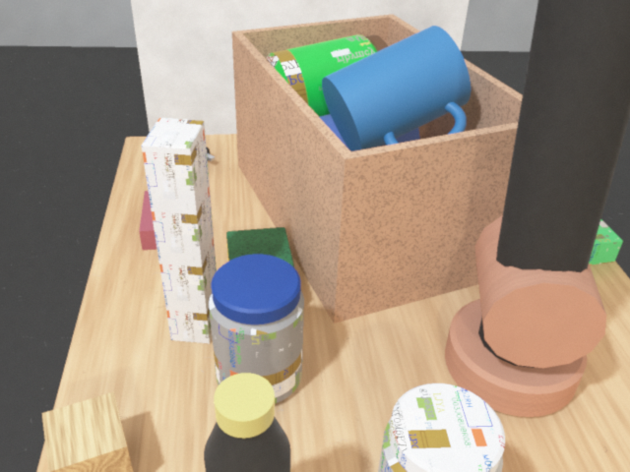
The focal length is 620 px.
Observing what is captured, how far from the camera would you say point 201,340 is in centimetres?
53.8

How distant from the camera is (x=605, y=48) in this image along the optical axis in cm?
33.7

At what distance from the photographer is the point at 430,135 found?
70.8cm

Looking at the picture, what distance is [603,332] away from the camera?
1.430 feet

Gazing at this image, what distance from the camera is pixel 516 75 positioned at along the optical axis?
2.735 meters

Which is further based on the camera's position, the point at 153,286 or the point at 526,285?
the point at 153,286

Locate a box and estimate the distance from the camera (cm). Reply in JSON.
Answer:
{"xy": [182, 223], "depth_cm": 46.4}

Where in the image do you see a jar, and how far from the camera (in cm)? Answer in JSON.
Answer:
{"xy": [258, 322], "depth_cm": 43.1}

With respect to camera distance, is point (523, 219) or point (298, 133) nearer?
point (523, 219)

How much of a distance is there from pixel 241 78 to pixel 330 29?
12.2 centimetres

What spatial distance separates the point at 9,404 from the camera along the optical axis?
4.111 feet

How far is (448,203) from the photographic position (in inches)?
20.97

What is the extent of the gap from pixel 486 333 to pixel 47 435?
309 mm

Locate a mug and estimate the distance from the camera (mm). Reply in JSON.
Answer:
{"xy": [399, 89], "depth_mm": 545}

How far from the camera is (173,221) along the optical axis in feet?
1.520

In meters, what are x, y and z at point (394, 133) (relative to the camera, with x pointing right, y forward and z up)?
(0.072, 0.566, 0.093)

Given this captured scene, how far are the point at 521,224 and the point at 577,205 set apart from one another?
0.127 ft

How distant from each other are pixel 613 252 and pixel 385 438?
40.5 cm

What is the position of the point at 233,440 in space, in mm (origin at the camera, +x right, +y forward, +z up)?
(-41, 310, -102)

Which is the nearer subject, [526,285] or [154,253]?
[526,285]
